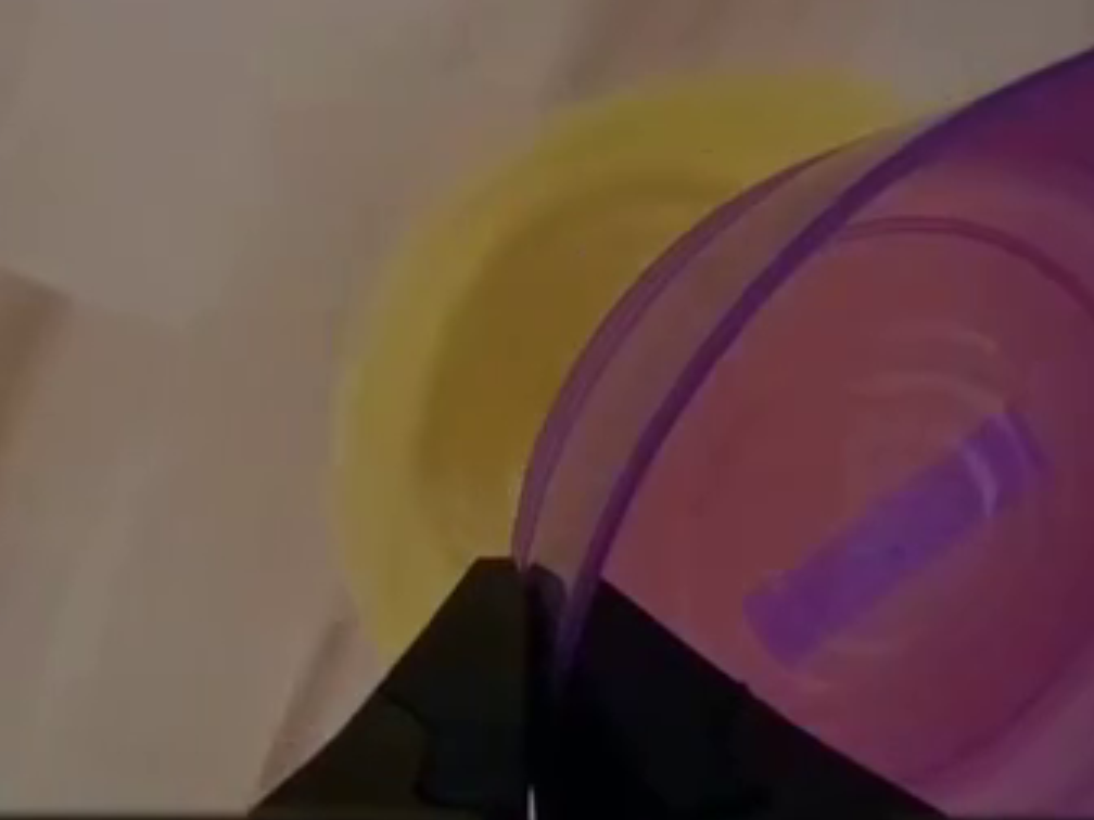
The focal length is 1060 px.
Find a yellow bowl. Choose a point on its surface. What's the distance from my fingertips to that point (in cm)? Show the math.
Where the fingertips would meet: at (535, 620), depth ≈ 11.0 cm
Yellow bowl: at (506, 281), depth ≈ 19.6 cm
Forward = object depth - fingertip depth = 19.6 - 11.0 = 8.6 cm
Right of the fingertips ≈ 0.3 cm
Down from the fingertips ≈ -4.8 cm
Distance = √(forward² + right² + down²) = √(8.6² + 0.3² + (-4.8)²) = 9.9 cm
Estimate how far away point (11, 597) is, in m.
0.204
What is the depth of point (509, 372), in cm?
19.8
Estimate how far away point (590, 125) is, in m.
0.192
